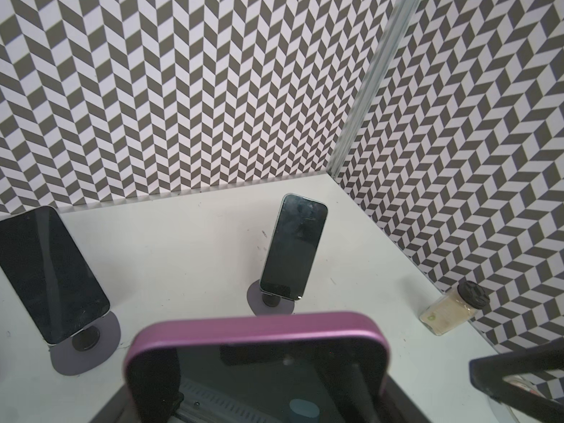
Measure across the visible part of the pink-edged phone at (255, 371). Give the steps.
True size ≈ 7.1 cm
Endpoints: (124, 377), (387, 365)
Size in the image = √((387 - 124)² + (377 - 365)²) = 263 px
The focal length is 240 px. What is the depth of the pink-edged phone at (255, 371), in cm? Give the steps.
Depth = focal length × true size / size in the image = 240 × 7.1 / 263 = 6.5 cm
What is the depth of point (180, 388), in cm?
7.0
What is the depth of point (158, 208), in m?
0.534
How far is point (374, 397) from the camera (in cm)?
7.0
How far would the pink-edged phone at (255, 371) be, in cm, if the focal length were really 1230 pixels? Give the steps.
Depth = focal length × true size / size in the image = 1230 × 7.1 / 263 = 33.2 cm
